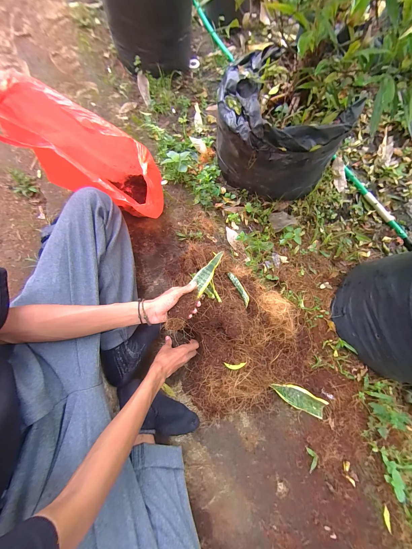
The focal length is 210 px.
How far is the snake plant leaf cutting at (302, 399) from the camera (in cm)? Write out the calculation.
Endpoints: (270, 385), (323, 409)
True size ≈ 15.6 cm
Apparent size = sqrt((323 - 270)^2 + (409 - 385)^2) = 58 px
Depth = focal length * true size / apparent size = 210 * 15.6 / 58 = 56.5 cm
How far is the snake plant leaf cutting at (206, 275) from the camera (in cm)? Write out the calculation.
Endpoints: (223, 252), (197, 295)
True size ≈ 12.1 cm
Apparent size = sqrt((223 - 197)^2 + (295 - 252)^2) = 50 px
Depth = focal length * true size / apparent size = 210 * 12.1 / 50 = 50.8 cm
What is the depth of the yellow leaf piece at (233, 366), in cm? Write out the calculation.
Endpoints: (223, 364), (246, 363)
True size ≈ 5.5 cm
Apparent size = sqrt((246 - 223)^2 + (364 - 363)^2) = 23 px
Depth = focal length * true size / apparent size = 210 * 5.5 / 23 = 50.2 cm
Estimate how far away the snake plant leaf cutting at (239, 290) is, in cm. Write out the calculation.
Endpoints: (229, 272), (248, 305)
True size ≈ 10.3 cm
Apparent size = sqrt((248 - 229)^2 + (305 - 272)^2) = 38 px
Depth = focal length * true size / apparent size = 210 * 10.3 / 38 = 56.9 cm
